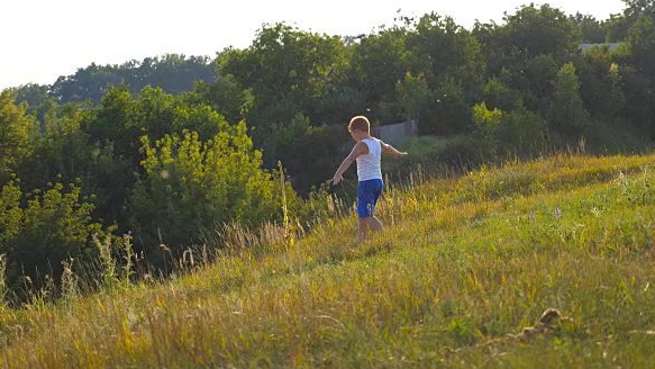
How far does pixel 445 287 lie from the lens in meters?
4.89

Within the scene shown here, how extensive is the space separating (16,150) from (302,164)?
14.3 meters

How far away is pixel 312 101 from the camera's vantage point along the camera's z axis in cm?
4479

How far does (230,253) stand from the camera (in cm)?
1021

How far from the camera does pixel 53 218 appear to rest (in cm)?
2270

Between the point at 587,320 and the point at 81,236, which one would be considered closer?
the point at 587,320

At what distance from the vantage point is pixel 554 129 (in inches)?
1654

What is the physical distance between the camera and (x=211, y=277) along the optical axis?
8.17 m

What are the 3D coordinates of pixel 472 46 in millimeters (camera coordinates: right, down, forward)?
(9179, -8717, 47479)

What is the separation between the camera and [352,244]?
8.88 metres

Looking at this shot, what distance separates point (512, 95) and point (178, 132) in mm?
20309

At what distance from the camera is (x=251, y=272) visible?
7947mm

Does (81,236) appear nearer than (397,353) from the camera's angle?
No

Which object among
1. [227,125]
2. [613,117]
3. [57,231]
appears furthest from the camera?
[613,117]

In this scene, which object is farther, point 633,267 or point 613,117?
point 613,117

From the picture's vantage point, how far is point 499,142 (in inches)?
1373

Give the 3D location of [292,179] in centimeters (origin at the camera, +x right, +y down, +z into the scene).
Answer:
(-184, -27, 3957)

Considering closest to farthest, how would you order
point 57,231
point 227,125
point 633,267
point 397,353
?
point 397,353, point 633,267, point 57,231, point 227,125

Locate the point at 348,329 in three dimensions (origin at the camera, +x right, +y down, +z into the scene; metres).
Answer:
(0.13, 0.85, 4.40)

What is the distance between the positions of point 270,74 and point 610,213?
133ft

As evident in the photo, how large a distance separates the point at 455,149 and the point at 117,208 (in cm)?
1616

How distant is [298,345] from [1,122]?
29.6 meters

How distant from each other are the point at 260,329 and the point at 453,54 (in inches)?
1746
